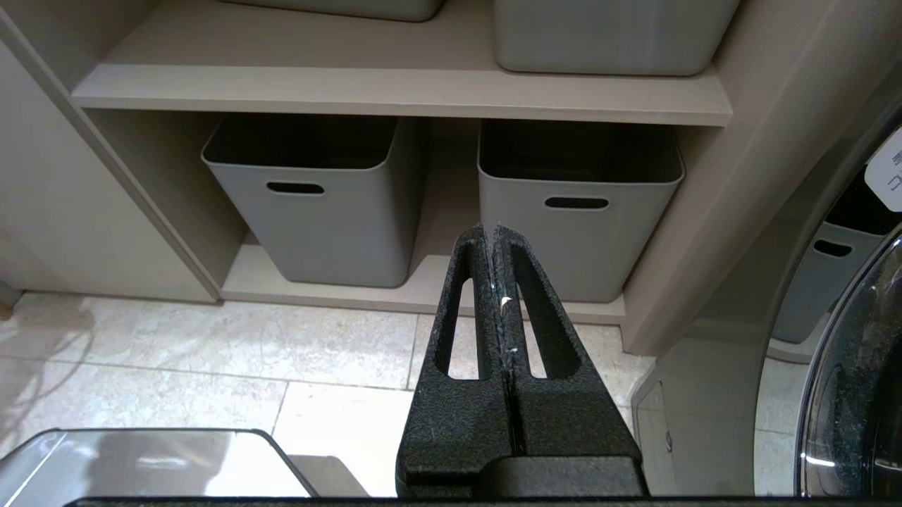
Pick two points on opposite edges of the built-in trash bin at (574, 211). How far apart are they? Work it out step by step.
True span: about 23.0 cm
Edge pixels: (480, 208), (660, 214)
Apparent span = sqrt((660 - 480)^2 + (214 - 208)^2) = 180 px
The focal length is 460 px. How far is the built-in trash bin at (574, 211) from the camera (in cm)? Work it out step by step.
Distance from the camera = focal length * true span / apparent span = 460 * 23.0 / 180 = 58.8 cm
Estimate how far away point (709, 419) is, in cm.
45.2
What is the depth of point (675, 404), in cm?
53.9
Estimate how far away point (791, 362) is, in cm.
33.3
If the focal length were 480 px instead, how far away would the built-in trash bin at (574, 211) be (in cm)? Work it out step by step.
Distance from the camera = focal length * true span / apparent span = 480 * 23.0 / 180 = 61.3 cm
